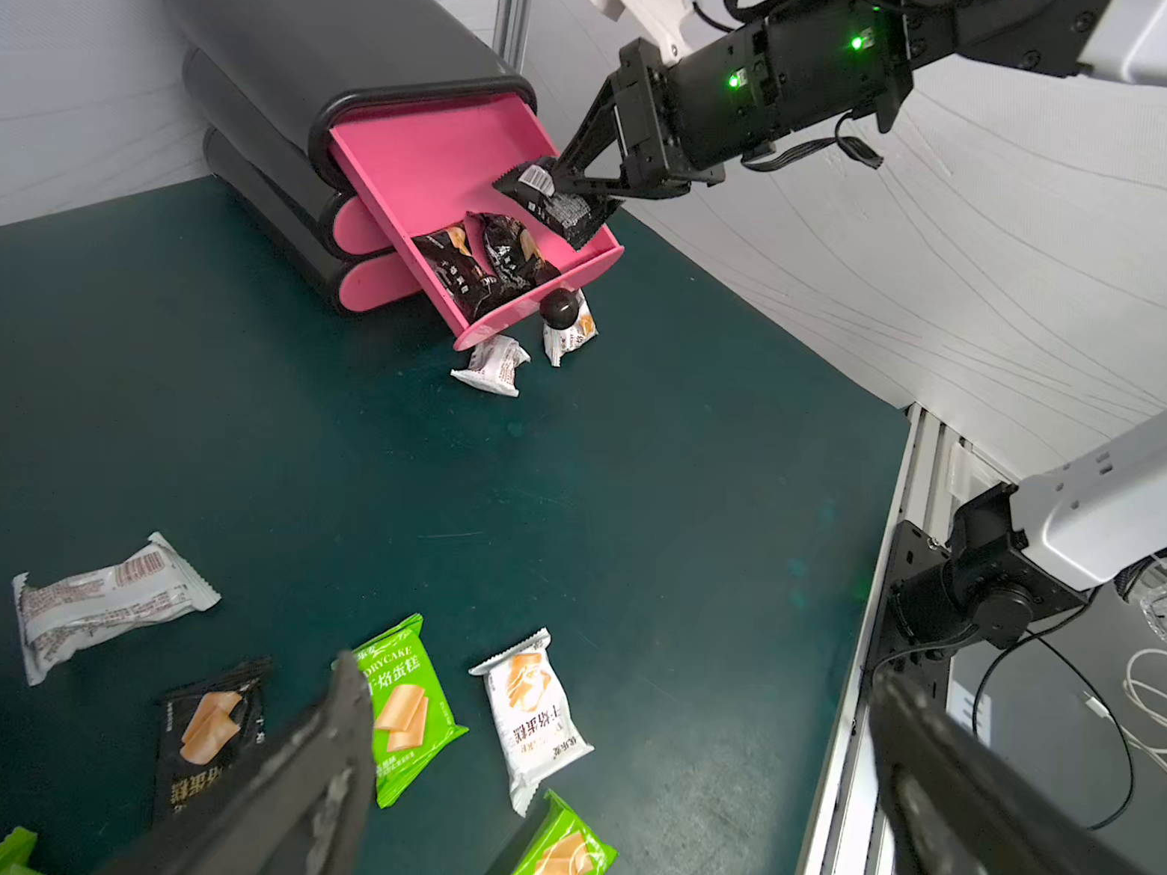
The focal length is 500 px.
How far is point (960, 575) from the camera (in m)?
0.385
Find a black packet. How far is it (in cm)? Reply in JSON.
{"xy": [574, 215], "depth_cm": 34.7}
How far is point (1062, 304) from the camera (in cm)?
52.7
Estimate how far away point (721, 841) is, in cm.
31.6
